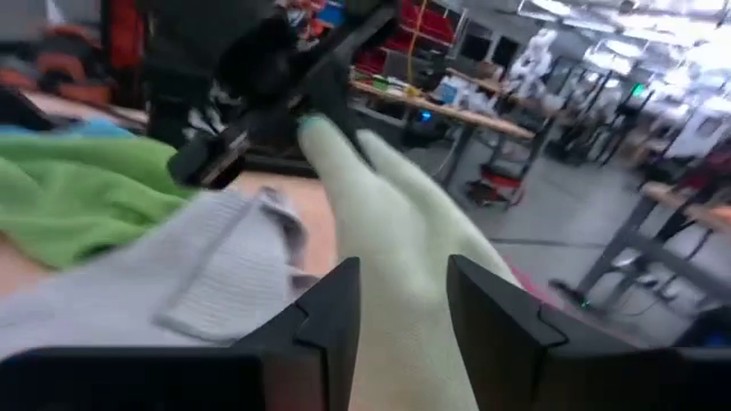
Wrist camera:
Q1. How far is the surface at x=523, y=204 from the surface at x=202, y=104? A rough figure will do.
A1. That's roughly 3.7 metres.

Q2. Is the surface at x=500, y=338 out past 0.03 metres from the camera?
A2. Yes

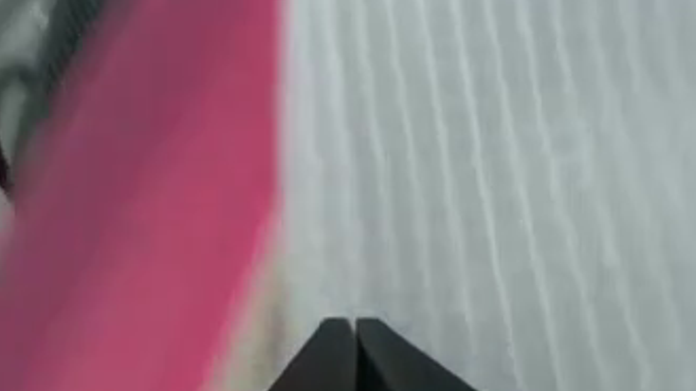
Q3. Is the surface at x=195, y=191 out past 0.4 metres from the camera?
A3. No

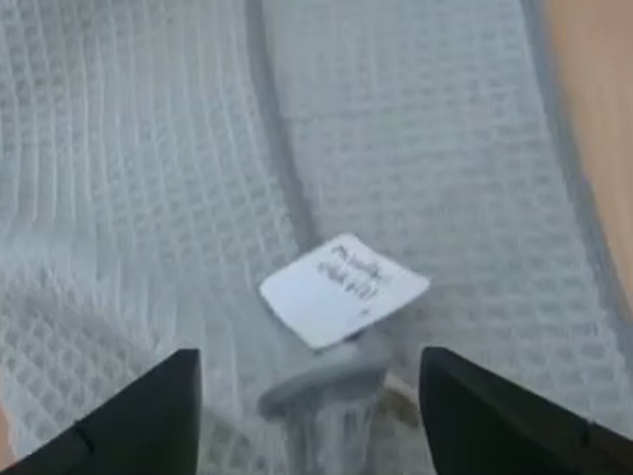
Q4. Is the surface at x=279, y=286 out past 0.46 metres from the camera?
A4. No

